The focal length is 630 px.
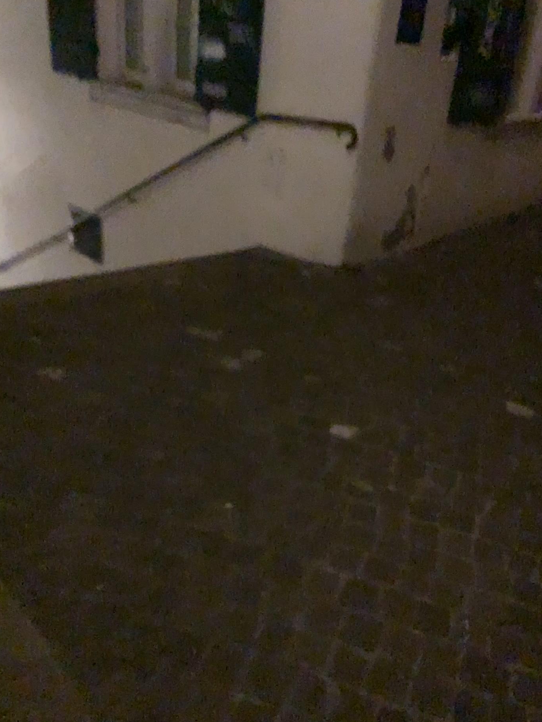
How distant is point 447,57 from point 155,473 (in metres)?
3.50

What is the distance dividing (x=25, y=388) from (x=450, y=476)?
164 centimetres

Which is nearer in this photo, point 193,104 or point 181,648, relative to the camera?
point 181,648

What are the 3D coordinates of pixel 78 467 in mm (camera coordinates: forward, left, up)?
(2063, 624, -346)

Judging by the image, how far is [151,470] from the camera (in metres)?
2.07

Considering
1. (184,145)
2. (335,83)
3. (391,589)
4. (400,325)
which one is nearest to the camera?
(391,589)

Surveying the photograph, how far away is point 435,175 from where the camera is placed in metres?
4.64

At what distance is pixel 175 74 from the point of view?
459cm

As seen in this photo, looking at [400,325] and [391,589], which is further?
[400,325]

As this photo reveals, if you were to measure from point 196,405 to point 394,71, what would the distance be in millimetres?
2579

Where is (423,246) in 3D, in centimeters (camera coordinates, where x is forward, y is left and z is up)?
(472, -114, 86)

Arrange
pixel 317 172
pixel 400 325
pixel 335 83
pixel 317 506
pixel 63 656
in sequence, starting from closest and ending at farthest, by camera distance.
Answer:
pixel 63 656, pixel 317 506, pixel 400 325, pixel 335 83, pixel 317 172

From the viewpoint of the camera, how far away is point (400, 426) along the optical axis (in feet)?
7.97

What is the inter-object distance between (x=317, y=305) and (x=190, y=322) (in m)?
0.74

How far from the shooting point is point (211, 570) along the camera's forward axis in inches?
66.9

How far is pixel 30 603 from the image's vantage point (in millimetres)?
1580

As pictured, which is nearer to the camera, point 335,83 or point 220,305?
point 220,305

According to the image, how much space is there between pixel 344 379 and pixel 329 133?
1.84 metres

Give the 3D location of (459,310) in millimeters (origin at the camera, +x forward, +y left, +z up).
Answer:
(3597, -1069, 283)

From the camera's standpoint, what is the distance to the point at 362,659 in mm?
1497

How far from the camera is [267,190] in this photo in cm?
435

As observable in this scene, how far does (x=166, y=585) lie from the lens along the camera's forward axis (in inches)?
64.8

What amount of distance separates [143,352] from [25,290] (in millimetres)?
1083
